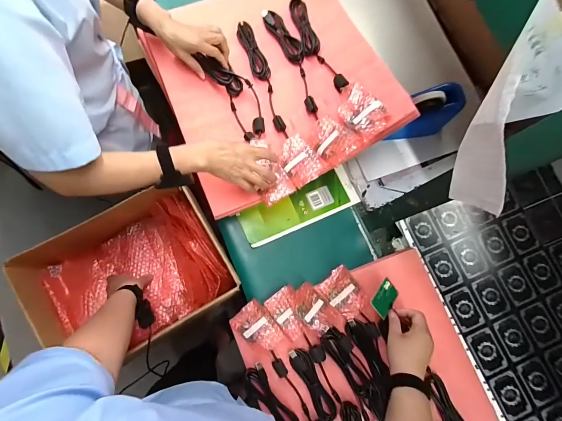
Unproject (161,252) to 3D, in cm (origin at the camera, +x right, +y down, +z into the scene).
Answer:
(-30.5, 10.7, 73.1)

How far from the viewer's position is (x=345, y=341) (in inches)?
24.41

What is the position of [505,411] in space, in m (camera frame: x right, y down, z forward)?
(0.463, 0.420, 0.662)

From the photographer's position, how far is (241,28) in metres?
0.70

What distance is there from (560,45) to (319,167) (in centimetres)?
35.5

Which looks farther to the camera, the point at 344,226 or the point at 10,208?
the point at 10,208

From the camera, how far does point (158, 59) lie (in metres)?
0.67

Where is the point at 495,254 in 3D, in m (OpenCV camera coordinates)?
(0.479, 0.100, 0.728)

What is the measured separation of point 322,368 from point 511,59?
57.9 cm

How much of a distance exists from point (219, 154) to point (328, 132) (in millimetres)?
228

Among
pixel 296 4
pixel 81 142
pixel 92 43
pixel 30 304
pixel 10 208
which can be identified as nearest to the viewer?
pixel 81 142

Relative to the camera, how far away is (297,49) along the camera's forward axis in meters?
0.69

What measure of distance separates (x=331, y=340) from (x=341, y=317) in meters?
0.05

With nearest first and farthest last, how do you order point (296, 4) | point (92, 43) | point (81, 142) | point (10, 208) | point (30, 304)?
point (81, 142) → point (92, 43) → point (30, 304) → point (296, 4) → point (10, 208)

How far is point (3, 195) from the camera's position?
134.7 centimetres

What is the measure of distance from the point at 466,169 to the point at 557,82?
0.11 meters

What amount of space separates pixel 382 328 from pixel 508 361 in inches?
11.40

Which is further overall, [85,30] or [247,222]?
[247,222]

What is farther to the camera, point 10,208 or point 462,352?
point 10,208

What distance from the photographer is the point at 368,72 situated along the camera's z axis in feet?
2.03

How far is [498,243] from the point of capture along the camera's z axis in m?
0.73

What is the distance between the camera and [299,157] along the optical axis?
63.1 cm

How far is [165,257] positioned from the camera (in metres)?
0.73
